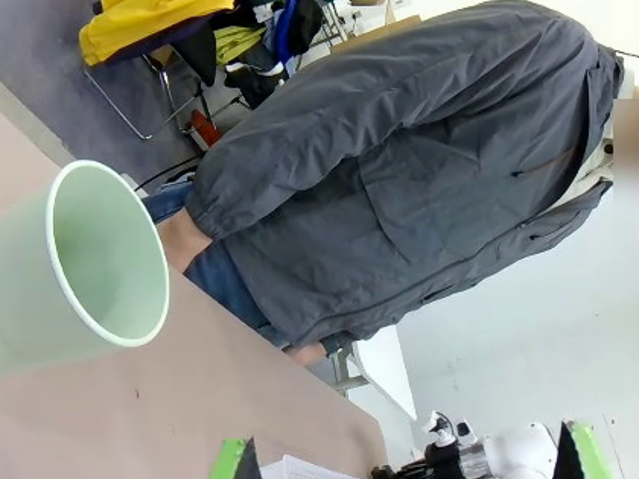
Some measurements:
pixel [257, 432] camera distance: 25.4 inches
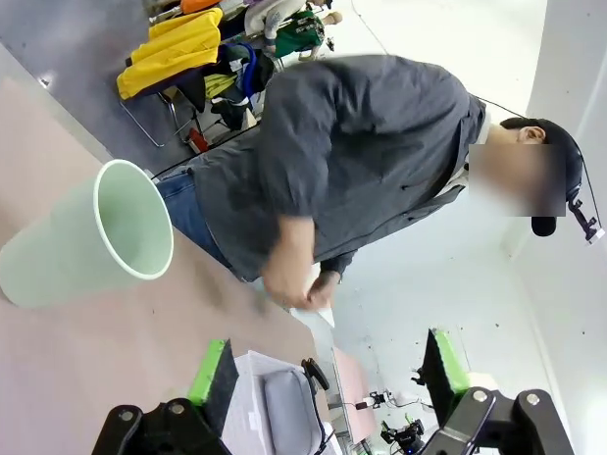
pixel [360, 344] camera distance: 134.6 inches
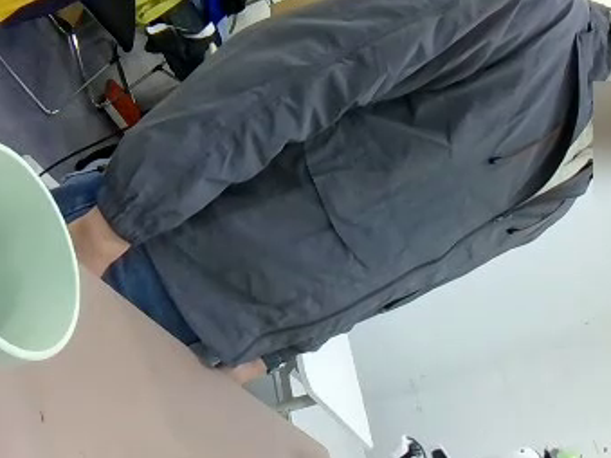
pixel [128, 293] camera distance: 29.7 inches
